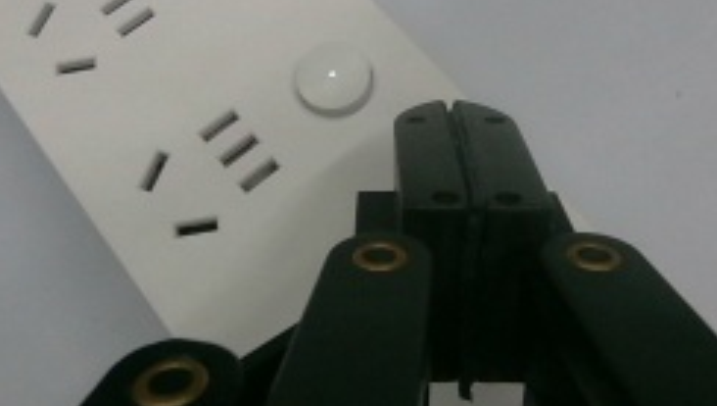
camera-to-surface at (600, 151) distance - 15 cm
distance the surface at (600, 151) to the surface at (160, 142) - 10 cm
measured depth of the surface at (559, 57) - 15 cm
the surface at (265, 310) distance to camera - 11 cm
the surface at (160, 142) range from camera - 12 cm
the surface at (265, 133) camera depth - 12 cm
